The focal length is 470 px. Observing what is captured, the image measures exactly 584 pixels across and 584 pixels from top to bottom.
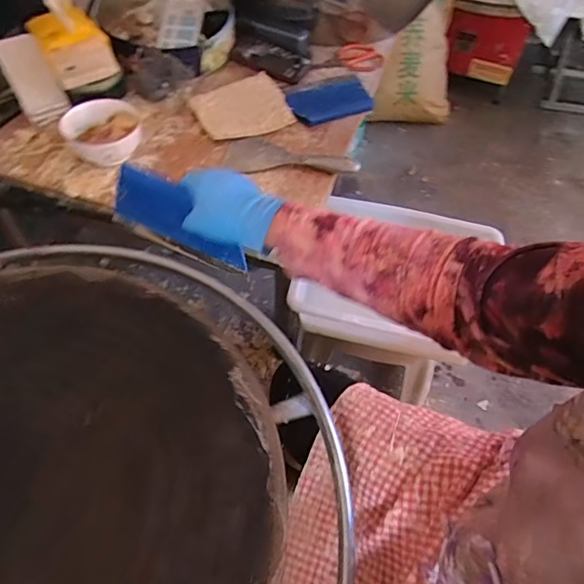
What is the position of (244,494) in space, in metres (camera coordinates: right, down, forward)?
(-0.046, 0.198, 0.463)

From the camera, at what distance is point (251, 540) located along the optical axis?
44.2 centimetres

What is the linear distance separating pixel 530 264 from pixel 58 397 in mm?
480

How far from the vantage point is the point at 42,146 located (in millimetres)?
805

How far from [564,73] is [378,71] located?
131.1 centimetres

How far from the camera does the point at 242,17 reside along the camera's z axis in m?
1.010

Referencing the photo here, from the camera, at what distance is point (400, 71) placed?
1.675 meters

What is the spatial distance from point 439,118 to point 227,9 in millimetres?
1059

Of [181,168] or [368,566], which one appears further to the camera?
[181,168]

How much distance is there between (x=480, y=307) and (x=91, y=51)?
765 millimetres

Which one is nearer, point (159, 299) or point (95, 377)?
point (95, 377)

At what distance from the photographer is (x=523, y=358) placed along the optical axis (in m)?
0.340

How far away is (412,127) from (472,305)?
160.8cm

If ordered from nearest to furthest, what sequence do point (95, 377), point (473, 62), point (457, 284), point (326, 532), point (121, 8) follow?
1. point (457, 284)
2. point (95, 377)
3. point (326, 532)
4. point (121, 8)
5. point (473, 62)

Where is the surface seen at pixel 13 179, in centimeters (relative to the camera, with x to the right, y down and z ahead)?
(-44.4, -18.0, 75.9)

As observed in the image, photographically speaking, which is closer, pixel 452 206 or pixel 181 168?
pixel 181 168

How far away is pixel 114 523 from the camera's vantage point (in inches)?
17.36

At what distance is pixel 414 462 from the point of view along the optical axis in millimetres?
536

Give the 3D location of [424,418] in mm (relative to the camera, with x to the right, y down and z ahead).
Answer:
(164, 156, 587)

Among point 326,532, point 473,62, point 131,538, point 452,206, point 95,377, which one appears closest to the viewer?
point 131,538

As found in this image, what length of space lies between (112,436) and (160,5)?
98.7 centimetres

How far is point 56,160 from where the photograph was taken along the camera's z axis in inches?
30.37

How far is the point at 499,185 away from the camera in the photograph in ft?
5.248
